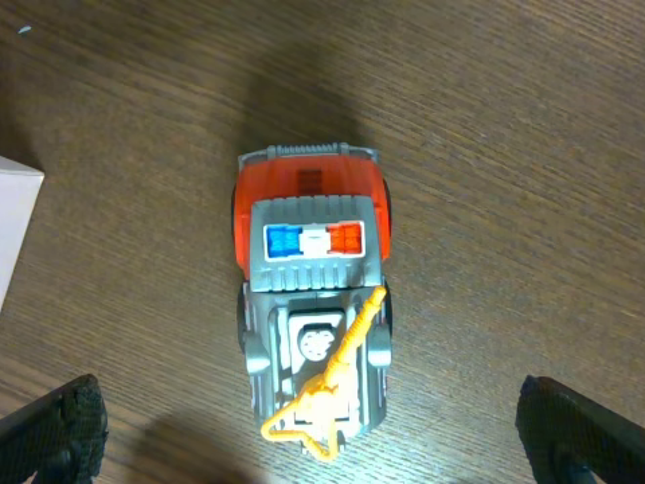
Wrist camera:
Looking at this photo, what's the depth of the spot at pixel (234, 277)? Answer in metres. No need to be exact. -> About 0.20 m
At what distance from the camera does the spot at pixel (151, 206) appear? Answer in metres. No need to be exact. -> About 0.20 m
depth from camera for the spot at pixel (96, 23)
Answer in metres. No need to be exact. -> About 0.19 m
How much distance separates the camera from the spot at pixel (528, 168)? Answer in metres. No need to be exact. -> About 0.21 m
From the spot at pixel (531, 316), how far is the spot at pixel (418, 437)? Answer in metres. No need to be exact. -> About 0.08 m
